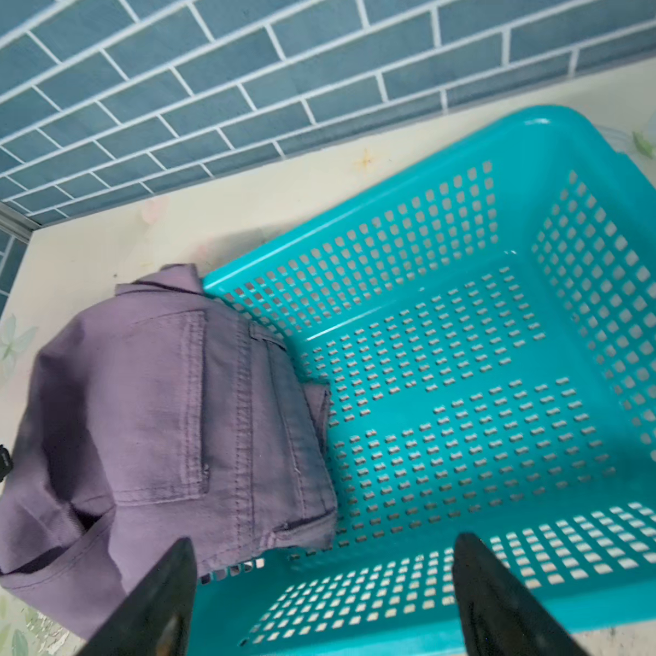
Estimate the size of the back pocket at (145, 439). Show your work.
True span ~ 12.2 cm
Opposite edges: (144, 321), (147, 503)
Span in the image = sqrt((147 - 144)**2 + (503 - 321)**2) = 182 px
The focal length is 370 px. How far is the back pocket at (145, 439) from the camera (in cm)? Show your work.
Depth = focal length * true span / span in the image = 370 * 12.2 / 182 = 24.8 cm
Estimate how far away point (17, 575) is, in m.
0.28
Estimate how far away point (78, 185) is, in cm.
60.8
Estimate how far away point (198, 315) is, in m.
0.28
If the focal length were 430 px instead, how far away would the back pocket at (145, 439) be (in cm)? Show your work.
Depth = focal length * true span / span in the image = 430 * 12.2 / 182 = 28.8 cm
